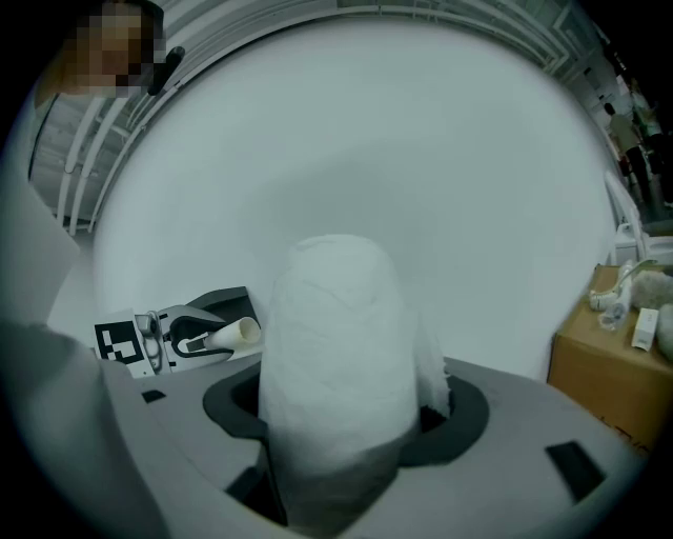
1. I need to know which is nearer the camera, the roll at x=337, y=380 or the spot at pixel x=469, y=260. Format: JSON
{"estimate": "roll at x=337, y=380"}
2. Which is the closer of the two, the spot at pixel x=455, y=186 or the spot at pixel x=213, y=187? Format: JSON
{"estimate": "spot at pixel x=455, y=186"}
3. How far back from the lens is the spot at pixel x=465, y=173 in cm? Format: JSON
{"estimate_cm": 26.7}
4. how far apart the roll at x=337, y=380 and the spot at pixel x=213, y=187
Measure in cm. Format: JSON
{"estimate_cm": 48.1}
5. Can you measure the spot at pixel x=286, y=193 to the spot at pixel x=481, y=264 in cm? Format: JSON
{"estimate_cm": 42.7}
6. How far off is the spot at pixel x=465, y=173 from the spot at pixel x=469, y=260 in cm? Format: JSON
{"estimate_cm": 19.8}
